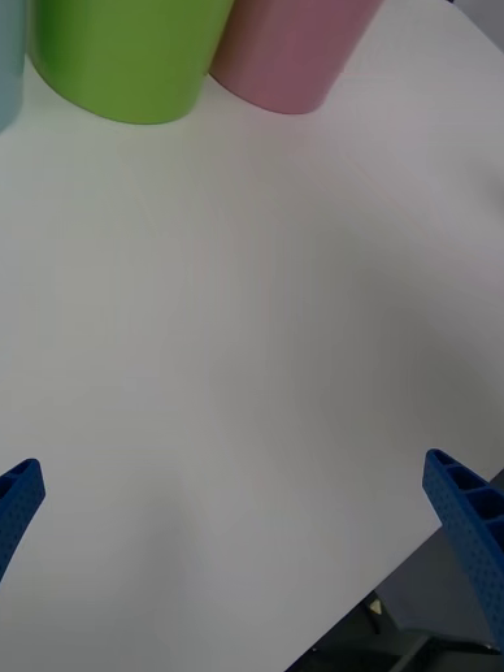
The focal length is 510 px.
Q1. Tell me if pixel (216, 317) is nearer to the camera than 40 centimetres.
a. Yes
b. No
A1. a

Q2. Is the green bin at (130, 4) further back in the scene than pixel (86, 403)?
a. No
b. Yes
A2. b

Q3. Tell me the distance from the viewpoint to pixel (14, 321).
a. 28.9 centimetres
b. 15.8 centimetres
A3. a

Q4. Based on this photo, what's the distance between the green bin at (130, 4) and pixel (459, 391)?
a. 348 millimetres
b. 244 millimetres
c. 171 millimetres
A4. a

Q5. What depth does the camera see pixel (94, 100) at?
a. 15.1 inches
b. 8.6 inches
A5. a

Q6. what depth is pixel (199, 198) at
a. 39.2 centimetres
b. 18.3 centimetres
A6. a

